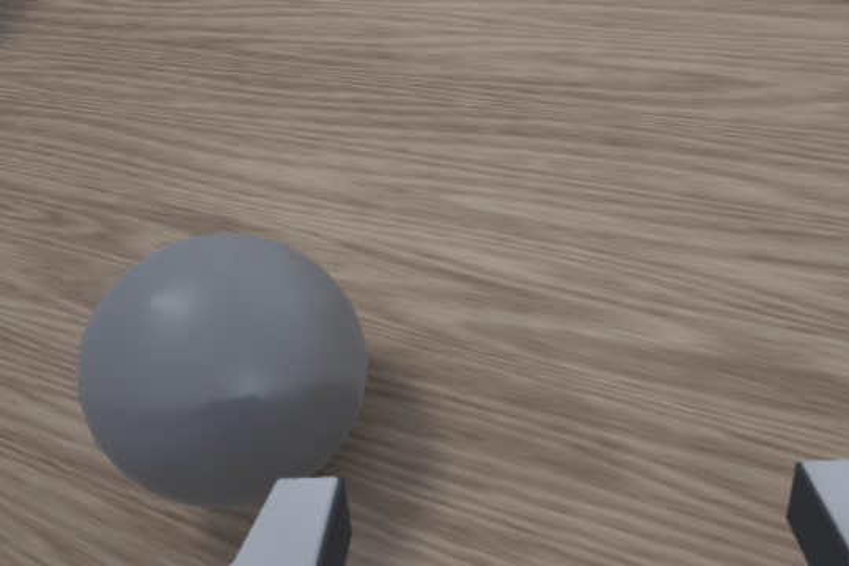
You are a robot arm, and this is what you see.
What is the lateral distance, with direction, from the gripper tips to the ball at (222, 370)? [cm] 6.7 cm left
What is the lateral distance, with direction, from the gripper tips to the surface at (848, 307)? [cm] 7.7 cm right
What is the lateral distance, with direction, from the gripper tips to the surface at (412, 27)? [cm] 4.2 cm left
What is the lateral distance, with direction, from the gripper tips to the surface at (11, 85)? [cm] 23.2 cm left
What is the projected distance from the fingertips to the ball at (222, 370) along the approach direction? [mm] 37 mm
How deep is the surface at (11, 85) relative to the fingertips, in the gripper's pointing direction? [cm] 26.2 cm
